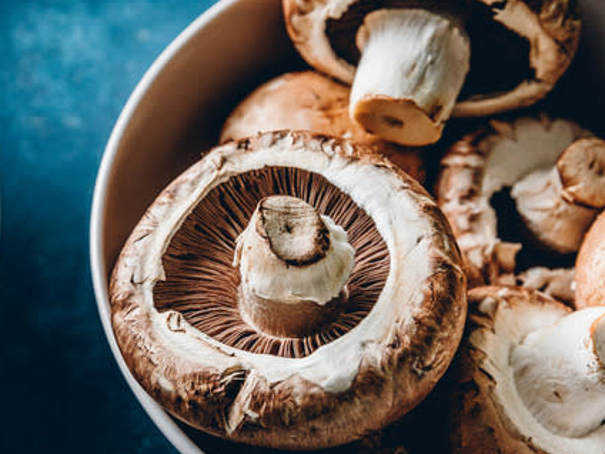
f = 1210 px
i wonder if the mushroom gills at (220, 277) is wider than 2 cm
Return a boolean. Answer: True
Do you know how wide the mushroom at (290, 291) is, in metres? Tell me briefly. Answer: For the mushroom at (290, 291), the width is 0.067 m.
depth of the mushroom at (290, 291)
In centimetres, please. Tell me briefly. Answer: The distance from the camera to the mushroom at (290, 291) is 22.5 cm.
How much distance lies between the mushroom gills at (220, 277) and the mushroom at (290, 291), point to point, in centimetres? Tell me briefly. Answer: Straight-line distance, the mushroom gills at (220, 277) to the mushroom at (290, 291): 2.8 cm.
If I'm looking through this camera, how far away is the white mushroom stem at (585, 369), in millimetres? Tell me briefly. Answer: The white mushroom stem at (585, 369) has a depth from the camera of 241 mm.
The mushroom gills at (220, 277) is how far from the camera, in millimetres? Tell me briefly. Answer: In camera coordinates, the mushroom gills at (220, 277) has a depth of 249 mm.
